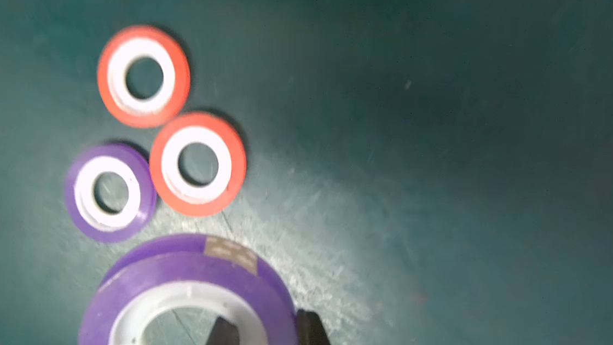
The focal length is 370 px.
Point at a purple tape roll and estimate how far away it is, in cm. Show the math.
Position in the image: (114, 158)
Edges: (66, 205), (151, 181)
Size in pixels = √((151 − 66)² + (205 − 181)²) = 88 px
Physical size ≈ 5.3 cm
Depth = focal length × physical size ÷ size in pixels = 370 × 5.3 ÷ 88 = 22.3 cm
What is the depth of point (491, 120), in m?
0.197
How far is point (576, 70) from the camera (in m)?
0.191
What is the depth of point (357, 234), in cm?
20.6
